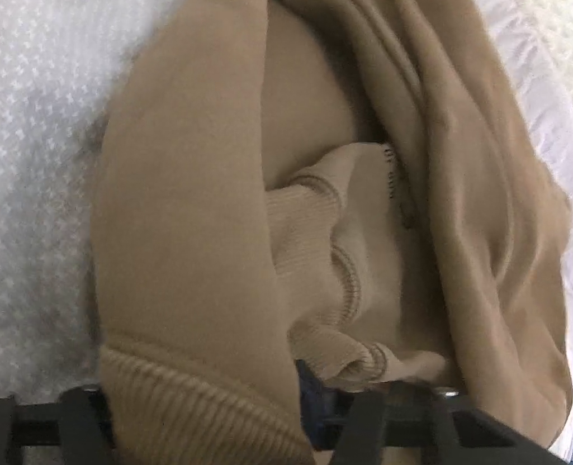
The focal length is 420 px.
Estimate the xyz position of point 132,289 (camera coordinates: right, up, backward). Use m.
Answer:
(-0.039, -0.014, -0.102)

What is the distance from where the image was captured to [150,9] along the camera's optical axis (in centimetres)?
19.4

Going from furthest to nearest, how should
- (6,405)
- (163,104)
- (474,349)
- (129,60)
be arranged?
(474,349) → (129,60) → (163,104) → (6,405)

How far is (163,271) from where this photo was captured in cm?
10.3

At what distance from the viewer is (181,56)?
13.8cm

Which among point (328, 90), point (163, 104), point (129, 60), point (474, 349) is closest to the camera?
point (163, 104)

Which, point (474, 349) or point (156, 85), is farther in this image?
point (474, 349)

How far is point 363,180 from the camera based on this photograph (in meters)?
0.24

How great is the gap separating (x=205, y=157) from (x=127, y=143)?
25 millimetres

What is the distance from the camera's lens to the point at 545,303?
29.7cm

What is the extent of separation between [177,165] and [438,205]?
17.5 centimetres

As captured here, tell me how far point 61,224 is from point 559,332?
36.6 centimetres

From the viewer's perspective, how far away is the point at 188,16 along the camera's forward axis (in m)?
0.15

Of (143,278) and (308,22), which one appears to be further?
(308,22)

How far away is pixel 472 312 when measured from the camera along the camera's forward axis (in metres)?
0.22

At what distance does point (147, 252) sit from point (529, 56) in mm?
832

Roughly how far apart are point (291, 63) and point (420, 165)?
9.9 cm

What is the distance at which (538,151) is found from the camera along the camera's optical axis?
74.8cm

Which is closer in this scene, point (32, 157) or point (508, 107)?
point (32, 157)

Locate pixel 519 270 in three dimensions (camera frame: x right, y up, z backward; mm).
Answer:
(172, -23, -274)

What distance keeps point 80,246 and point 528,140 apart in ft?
1.07

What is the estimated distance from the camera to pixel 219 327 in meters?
0.10

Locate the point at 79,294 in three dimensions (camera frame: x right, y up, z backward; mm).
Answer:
(-78, -23, -144)
